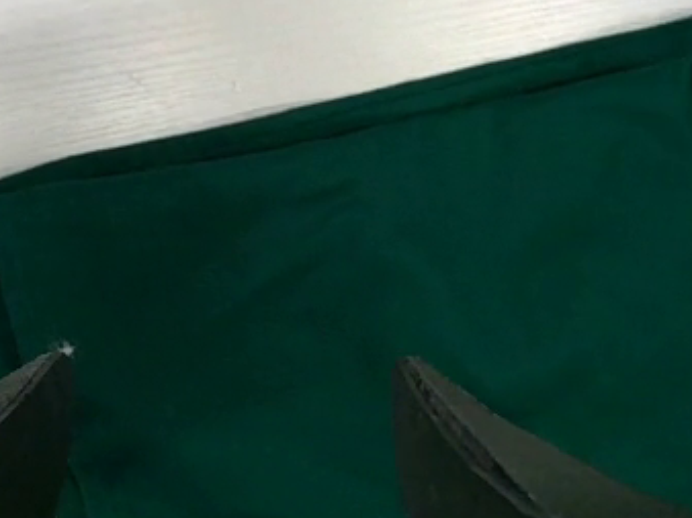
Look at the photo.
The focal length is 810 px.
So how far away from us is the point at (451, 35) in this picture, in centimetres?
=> about 31.4 cm
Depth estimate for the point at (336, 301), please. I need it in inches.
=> about 12.2 in
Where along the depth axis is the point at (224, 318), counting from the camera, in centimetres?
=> about 29.1 cm
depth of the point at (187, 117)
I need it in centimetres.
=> about 28.0 cm
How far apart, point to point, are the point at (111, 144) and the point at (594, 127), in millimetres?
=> about 194 mm
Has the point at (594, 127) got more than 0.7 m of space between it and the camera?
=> no
